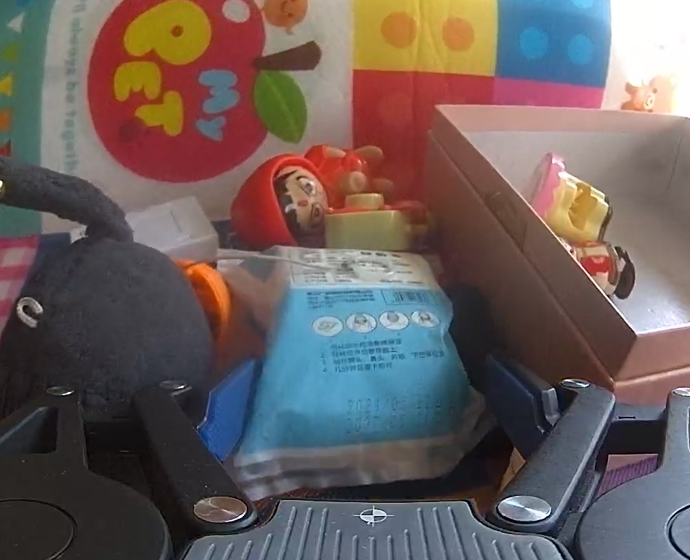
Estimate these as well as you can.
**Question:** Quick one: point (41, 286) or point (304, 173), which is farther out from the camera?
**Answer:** That's point (304, 173).

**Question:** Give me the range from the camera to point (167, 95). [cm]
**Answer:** I'd estimate 28.2 cm.

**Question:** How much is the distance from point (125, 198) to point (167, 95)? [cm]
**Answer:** My estimate is 6.7 cm.

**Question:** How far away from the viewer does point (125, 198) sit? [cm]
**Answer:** Its depth is about 28.9 cm.

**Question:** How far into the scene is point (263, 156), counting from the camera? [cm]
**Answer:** Point (263, 156) sits about 30.6 cm away.

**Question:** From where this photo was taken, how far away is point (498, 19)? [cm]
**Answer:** Roughly 30.3 cm from the viewpoint.

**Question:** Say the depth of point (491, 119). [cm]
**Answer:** That's 27.7 cm.

